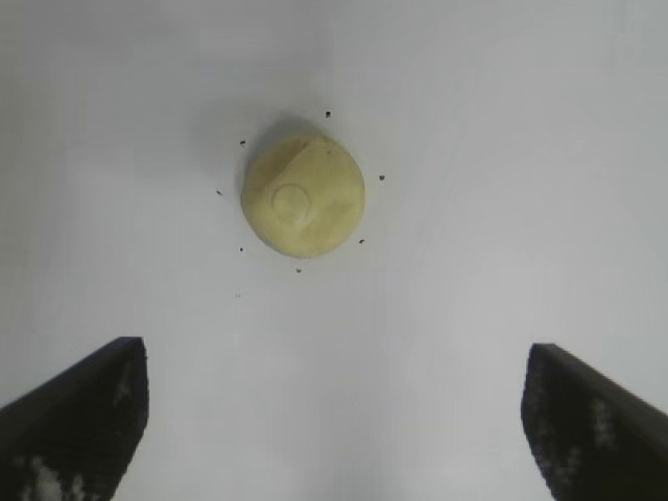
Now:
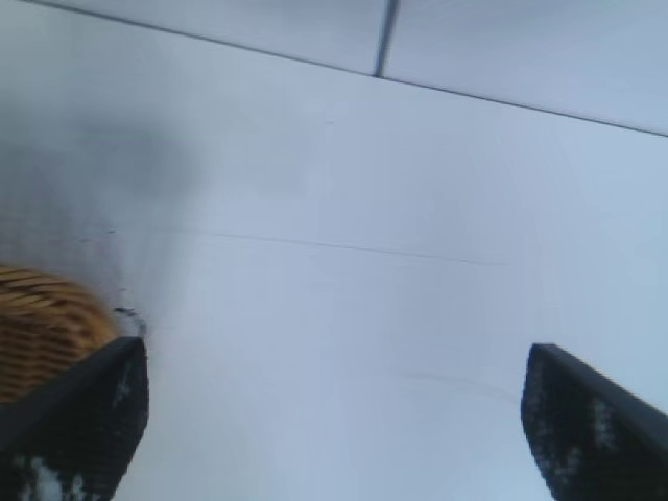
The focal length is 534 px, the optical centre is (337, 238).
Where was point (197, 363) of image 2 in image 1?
out of view
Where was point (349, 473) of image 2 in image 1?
[144, 105]
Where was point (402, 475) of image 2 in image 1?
[199, 95]
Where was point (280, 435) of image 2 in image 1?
[62, 82]
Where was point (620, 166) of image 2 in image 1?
out of view
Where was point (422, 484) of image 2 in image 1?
[222, 100]
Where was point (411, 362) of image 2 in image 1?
out of view
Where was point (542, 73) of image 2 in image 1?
out of view
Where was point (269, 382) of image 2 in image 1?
out of view
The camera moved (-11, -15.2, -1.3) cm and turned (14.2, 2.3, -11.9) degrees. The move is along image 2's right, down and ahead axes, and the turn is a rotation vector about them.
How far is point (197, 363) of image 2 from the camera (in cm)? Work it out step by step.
Match in image 1: out of view, so can't triangulate
Estimated depth ≈ 30.9 cm
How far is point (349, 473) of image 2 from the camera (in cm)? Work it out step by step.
Match in image 1: (144, 105)
Lens distortion: small
Corrected for the turn = (144, 105) rotated by (-14.2, -2.3, 11.9) degrees = (145, 200)
Shift in y = 200 - 473 = -273 px
Pixels from centre = 200 - 238 = -38 px
Depth = (focal length · move down - pixels from centre · move ahead) / shift = (534 · (-15.2) - (-38) · (-1.3)) / (-273) = (-8116.8 - 49.4) / (-273) = -8166.2 / (-273) = 29.9 cm
